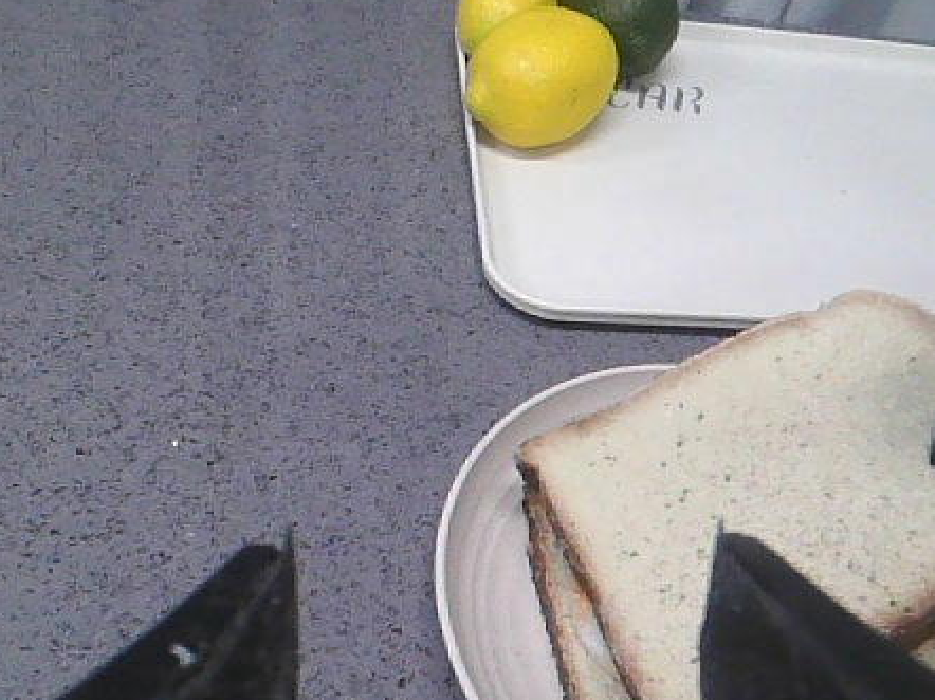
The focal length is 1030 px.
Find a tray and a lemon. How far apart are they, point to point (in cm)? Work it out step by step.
Tray: at (779, 172), depth: about 55.8 cm
Lemon: at (544, 70), depth: about 49.2 cm
Difference across the image: about 13.4 cm
Depth difference = 55.8 - 49.2 = 6.6 cm
Total distance = sqrt(difference across the image^2 + depth difference^2) = sqrt(13.4^2 + 6.6^2) = 14.9 cm
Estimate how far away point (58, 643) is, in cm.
31.3
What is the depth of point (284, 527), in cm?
35.4
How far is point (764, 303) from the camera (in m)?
0.475
